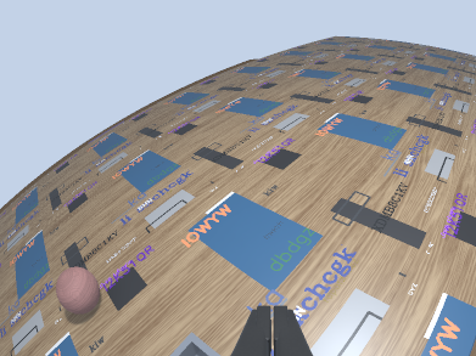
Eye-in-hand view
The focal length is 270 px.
What is the lateral distance, with direction, from the gripper tips to the point at column 284, row 146 (cm)? Right by 1.8 cm
how about the point at column 284, row 146, up or down from the gripper's centerline in the gripper cam? Up
If the hand keeps moving straight where it points, how far until the fingertips are level with the ball at pixel column 77, row 290 (cm)? 10.8 cm
Align with the ball at pixel column 77, row 290: left or right? Left
Closer to the jaws, the point at column 228, row 283 or is it the point at column 164, row 260? The point at column 228, row 283
How much farther forward along the gripper's axis is the point at column 284, row 146 than the fingertips (cm)? 37.4 cm
